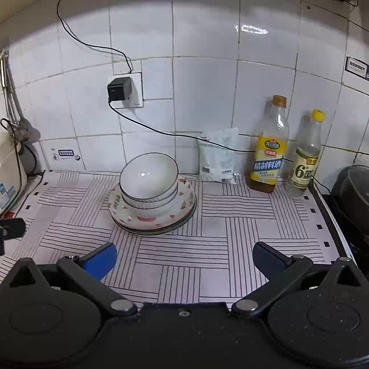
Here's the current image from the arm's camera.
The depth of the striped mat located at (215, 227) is 44.5 cm.
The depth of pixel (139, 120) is 52.3 cm.
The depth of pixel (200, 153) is 53.4 cm.
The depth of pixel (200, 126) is 52.4 cm.
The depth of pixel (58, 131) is 54.9 cm.
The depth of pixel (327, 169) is 55.5 cm.
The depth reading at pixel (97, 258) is 10.0 cm.
